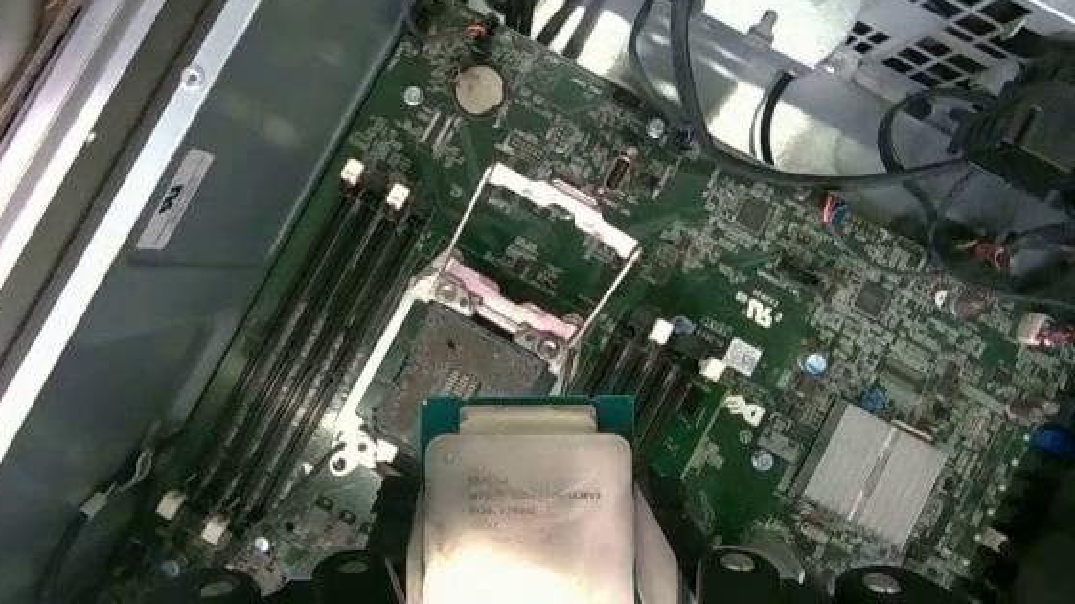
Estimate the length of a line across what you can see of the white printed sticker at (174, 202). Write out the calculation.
Real size ≈ 3.0 cm
Opposite edges: (148, 250), (202, 152)
Apparent size = √((202 − 148)² + (250 − 152)²) = 112 px
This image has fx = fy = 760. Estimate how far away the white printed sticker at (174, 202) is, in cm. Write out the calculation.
Distance = focal length × real size / apparent size = 760 × 3.0 / 112 = 20.4 cm
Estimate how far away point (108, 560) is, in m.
0.30
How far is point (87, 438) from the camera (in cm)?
23.5
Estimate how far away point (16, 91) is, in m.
0.34
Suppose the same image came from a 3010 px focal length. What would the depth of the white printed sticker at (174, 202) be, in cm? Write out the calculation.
Distance = focal length × real size / apparent size = 3010 × 3.0 / 112 = 80.6 cm
